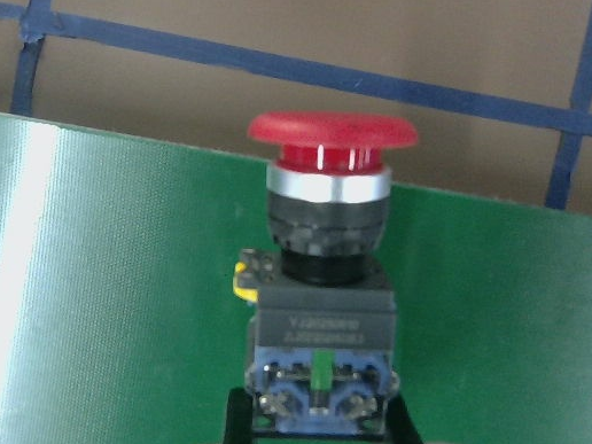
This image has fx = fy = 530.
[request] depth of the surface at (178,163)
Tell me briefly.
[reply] It's about 170 mm away.
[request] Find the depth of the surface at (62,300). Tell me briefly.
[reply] Approximately 172 mm.
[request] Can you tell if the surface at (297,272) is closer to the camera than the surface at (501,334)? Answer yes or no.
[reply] Yes
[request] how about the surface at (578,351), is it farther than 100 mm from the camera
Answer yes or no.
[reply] Yes
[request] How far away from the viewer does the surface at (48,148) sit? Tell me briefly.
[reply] 167 mm, roughly.
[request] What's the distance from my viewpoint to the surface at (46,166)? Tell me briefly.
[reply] About 168 mm from the camera.
